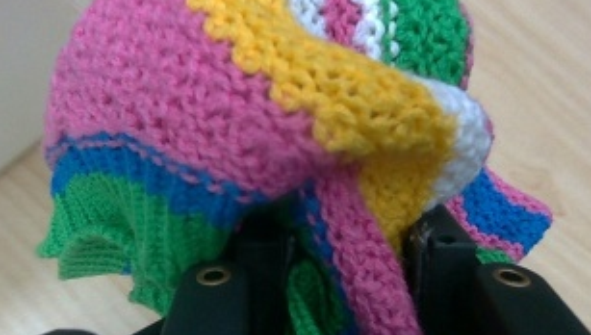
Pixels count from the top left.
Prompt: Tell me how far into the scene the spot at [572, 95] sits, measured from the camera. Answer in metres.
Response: 0.276 metres, roughly.

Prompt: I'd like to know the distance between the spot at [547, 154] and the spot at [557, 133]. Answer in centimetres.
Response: Roughly 1.8 centimetres.

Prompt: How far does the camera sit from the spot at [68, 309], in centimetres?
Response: Roughly 17.7 centimetres from the viewpoint.

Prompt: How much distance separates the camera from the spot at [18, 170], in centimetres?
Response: That's 19.1 centimetres.

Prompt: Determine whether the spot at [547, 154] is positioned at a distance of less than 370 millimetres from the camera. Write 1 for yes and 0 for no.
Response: 1

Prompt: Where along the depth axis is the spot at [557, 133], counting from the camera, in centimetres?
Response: Approximately 26.4 centimetres.

